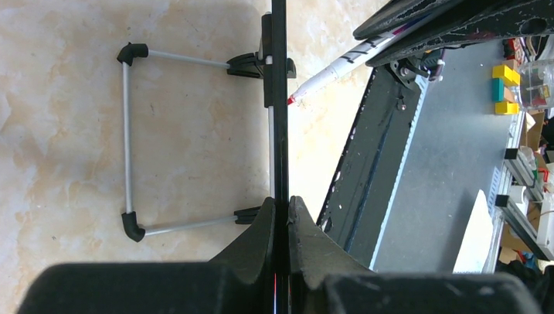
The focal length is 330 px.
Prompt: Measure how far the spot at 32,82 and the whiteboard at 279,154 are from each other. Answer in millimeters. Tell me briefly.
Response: The spot at 32,82 and the whiteboard at 279,154 sit about 206 millimeters from each other.

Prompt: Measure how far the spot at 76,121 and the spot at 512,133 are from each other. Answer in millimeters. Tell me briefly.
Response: The spot at 76,121 and the spot at 512,133 sit about 948 millimeters from each other.

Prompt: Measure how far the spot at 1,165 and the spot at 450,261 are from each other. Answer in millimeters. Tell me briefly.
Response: The spot at 1,165 and the spot at 450,261 sit about 672 millimeters from each other.

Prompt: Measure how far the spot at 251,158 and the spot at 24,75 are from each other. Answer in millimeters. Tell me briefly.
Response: The spot at 251,158 and the spot at 24,75 sit about 195 millimeters from each other.

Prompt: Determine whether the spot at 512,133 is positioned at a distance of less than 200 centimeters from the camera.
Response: Yep

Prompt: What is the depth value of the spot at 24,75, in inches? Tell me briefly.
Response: The spot at 24,75 lies at roughly 9.1 inches from the camera.

